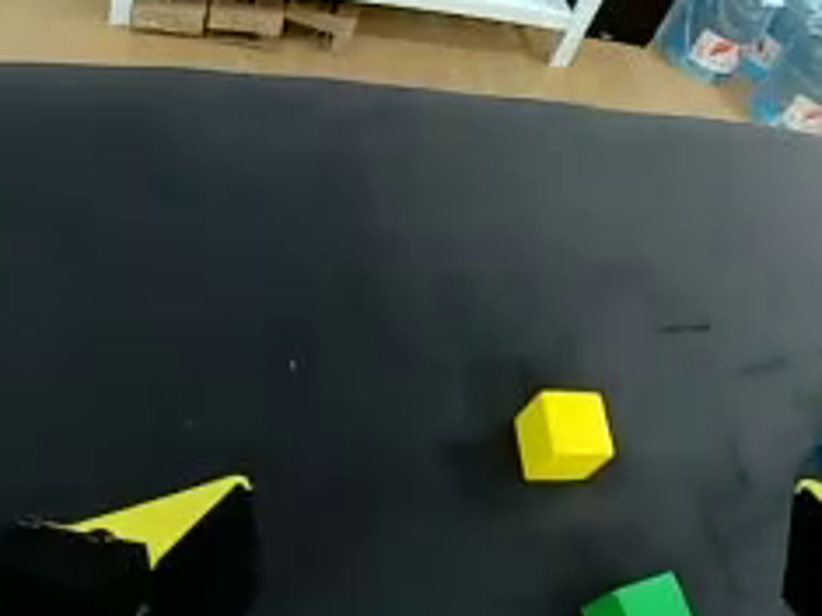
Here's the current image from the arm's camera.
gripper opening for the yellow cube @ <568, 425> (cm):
4
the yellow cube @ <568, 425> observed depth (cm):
30
